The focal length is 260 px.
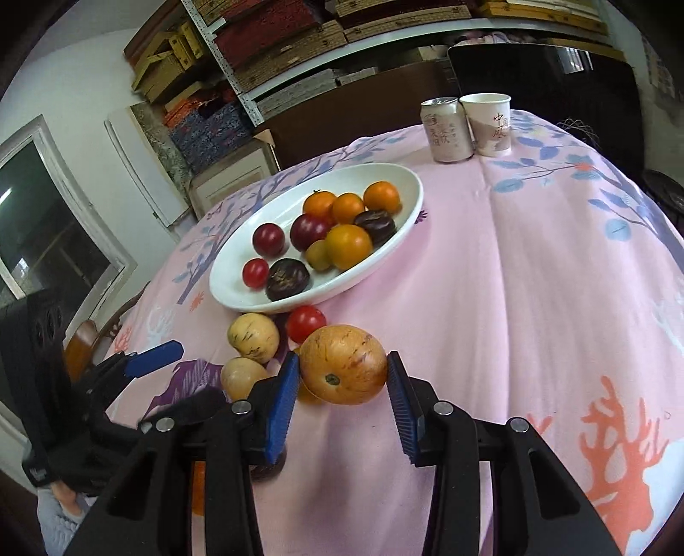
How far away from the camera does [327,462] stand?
134mm

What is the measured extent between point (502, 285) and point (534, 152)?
0.813ft

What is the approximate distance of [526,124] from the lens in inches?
12.27

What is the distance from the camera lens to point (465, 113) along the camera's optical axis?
270 mm

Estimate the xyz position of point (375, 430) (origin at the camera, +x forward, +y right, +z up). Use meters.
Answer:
(0.138, 0.018, -0.081)

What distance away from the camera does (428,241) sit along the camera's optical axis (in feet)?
0.752

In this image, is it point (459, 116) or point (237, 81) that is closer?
point (459, 116)

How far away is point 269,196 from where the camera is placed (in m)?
0.500

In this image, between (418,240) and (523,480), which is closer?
(523,480)

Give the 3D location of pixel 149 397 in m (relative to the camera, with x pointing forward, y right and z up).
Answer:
(0.238, -0.237, -0.129)

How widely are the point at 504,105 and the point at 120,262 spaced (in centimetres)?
162.4

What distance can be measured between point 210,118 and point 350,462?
1625 mm

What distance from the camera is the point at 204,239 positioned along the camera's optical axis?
513mm

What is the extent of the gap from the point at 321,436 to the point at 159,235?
5.040 feet

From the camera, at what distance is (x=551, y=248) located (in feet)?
0.513

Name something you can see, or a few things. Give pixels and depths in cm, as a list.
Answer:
- orange streaked fruit (344, 364): 10.8 cm
- drink can (447, 128): 28.2 cm
- paper cup (490, 124): 25.1 cm
- white plate (240, 295): 26.5 cm

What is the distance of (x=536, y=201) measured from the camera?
195 mm

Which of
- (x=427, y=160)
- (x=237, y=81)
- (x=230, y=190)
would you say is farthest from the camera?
(x=230, y=190)
